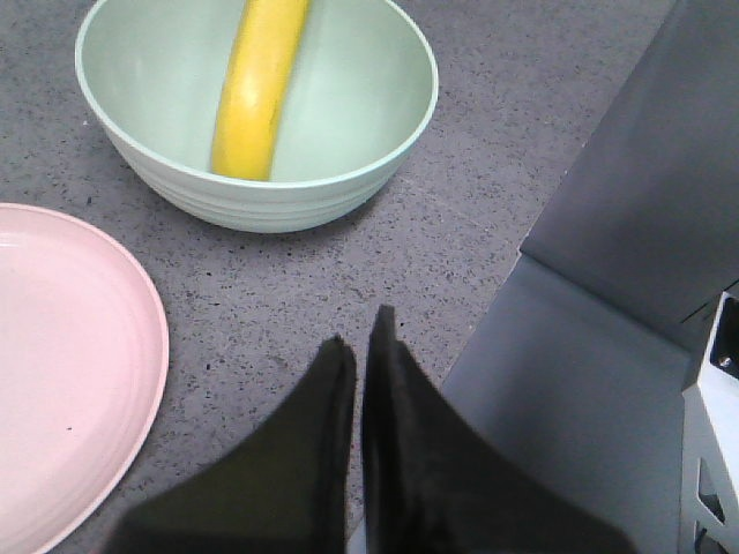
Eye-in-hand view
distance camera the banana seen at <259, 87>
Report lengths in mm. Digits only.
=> 352
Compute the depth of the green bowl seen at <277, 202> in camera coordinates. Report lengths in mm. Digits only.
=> 275
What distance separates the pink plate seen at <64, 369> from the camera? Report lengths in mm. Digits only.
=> 292
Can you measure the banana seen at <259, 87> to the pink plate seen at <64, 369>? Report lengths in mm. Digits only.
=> 194
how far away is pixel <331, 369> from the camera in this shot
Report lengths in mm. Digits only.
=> 102
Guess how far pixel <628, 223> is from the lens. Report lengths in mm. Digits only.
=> 988
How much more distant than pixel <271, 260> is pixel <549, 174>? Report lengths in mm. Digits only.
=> 84
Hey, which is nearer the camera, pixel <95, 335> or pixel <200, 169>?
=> pixel <95, 335>
